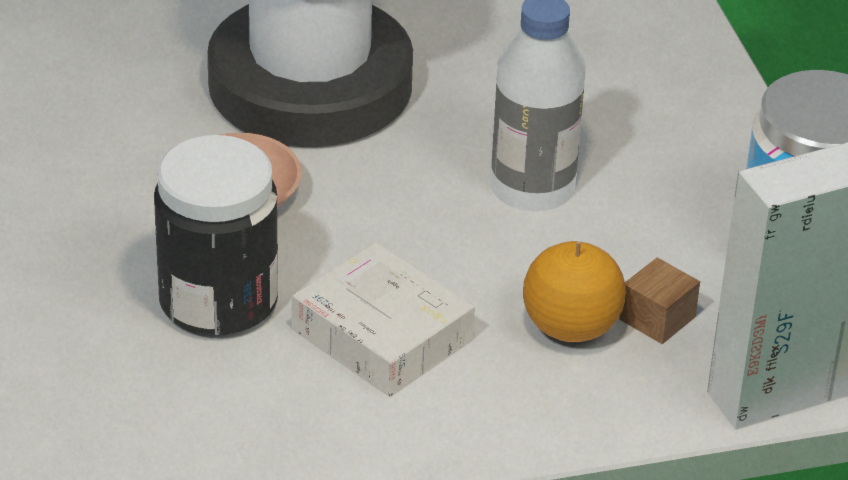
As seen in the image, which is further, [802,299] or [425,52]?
[425,52]

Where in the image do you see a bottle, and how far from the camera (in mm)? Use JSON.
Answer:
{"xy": [538, 110], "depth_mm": 1572}

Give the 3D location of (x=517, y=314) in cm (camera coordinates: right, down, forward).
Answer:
(5.7, 4.6, 154.8)

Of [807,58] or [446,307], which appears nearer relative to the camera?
[446,307]

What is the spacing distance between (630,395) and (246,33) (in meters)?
0.395

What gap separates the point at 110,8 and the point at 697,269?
476 mm

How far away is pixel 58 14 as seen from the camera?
177.6 centimetres

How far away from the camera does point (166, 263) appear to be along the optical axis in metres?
1.499

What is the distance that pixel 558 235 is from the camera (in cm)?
160.7

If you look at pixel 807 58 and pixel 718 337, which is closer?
pixel 718 337

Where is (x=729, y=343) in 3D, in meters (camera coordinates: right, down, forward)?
(0.176, 0.060, 1.455)

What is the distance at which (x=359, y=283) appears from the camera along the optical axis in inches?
59.97

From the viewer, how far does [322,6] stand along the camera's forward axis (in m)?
1.628

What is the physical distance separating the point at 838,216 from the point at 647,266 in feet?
0.572

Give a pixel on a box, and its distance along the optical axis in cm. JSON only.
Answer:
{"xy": [383, 318], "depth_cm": 150.0}

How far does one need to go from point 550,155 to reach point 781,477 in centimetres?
87.3

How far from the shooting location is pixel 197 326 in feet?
4.968

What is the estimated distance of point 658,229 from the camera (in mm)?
1615

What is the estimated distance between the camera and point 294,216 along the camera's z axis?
1.613m
